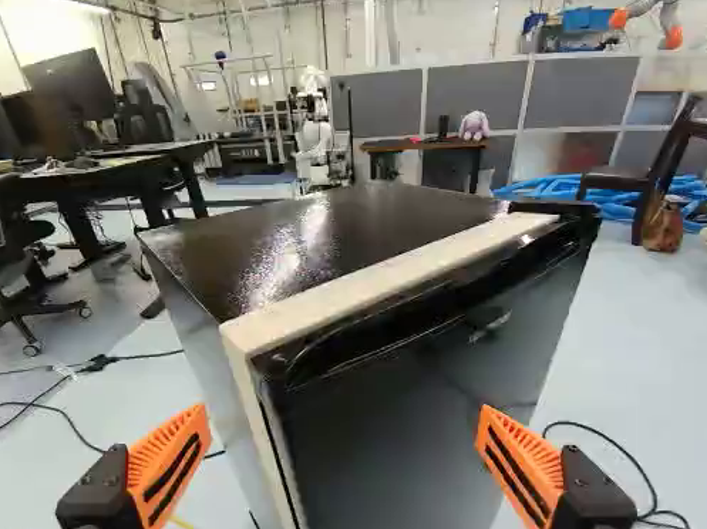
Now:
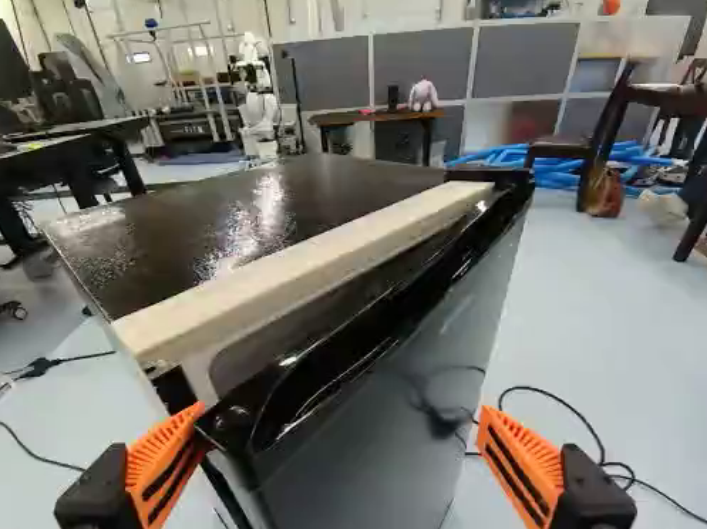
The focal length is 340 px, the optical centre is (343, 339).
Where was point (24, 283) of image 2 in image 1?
[91, 285]
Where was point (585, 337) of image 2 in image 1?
[638, 376]
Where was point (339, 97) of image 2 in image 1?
[390, 126]
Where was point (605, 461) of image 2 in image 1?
[657, 508]
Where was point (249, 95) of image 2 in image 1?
[306, 123]
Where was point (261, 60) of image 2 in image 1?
[320, 91]
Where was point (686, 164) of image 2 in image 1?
out of view
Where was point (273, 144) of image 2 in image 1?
[324, 168]
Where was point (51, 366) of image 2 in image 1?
[109, 362]
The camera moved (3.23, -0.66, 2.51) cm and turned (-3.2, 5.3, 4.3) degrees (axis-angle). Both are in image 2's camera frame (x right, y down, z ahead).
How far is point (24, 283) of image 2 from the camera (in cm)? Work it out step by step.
Match in image 1: (91, 285)
Lens distortion: small
With the camera's turn undone = (91, 285) rotated by (3.2, -5.3, -4.3) degrees = (31, 282)
Shift in x = 31 − 24 = 7 px, too small to triangulate
Estimated depth ≈ 221.0 cm
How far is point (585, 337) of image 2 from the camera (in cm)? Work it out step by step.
Match in image 1: (638, 376)
Lens distortion: small
With the camera's turn undone = (638, 376) rotated by (3.2, -5.3, -4.3) degrees = (587, 336)
Shift in x = 587 − 585 = 2 px, too small to triangulate
Estimated depth ≈ 140.9 cm
